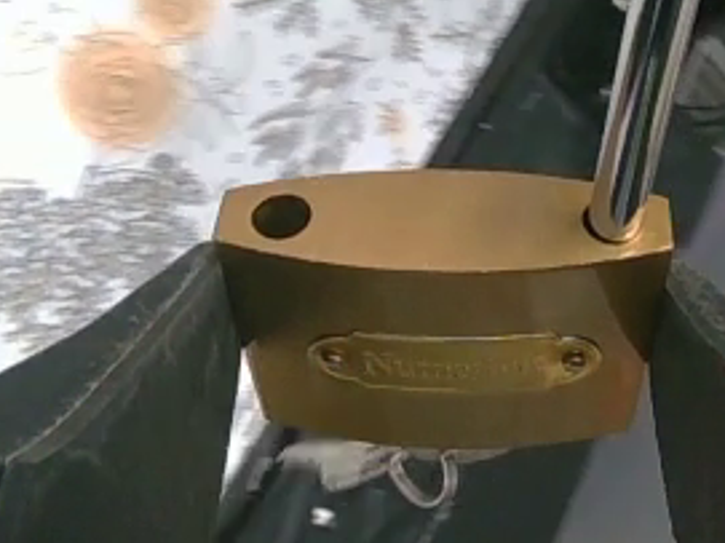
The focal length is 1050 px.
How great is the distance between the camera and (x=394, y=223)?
0.132 m

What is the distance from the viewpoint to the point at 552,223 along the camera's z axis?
130 millimetres

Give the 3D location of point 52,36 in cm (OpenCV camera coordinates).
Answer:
(-10.3, -7.8, 35.1)

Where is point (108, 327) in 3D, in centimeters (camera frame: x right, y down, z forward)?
(-2.7, 0.6, 11.6)

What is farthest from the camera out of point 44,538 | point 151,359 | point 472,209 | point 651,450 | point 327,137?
point 651,450

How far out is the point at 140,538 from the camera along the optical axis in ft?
0.328

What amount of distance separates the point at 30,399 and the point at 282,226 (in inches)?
1.90

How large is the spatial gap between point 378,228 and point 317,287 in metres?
0.010

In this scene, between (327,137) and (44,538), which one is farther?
(327,137)

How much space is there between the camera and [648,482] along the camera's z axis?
0.462 m

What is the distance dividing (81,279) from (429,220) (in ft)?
0.765

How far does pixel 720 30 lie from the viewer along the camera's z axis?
0.512 m

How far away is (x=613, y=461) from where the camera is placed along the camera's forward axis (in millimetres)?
453

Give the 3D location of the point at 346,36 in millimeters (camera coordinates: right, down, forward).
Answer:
(-6, -94, 414)

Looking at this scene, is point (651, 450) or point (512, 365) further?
point (651, 450)

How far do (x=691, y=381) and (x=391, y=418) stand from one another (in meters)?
0.049

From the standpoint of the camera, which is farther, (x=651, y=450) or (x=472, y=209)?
(x=651, y=450)

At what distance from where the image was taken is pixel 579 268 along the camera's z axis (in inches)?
4.95

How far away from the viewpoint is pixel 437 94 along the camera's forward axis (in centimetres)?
43.4

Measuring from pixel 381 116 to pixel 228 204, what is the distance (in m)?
0.288

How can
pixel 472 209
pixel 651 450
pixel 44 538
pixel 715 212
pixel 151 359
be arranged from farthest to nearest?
1. pixel 715 212
2. pixel 651 450
3. pixel 472 209
4. pixel 151 359
5. pixel 44 538

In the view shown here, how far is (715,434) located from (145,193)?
283 millimetres

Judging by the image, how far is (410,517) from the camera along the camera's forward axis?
1.295ft
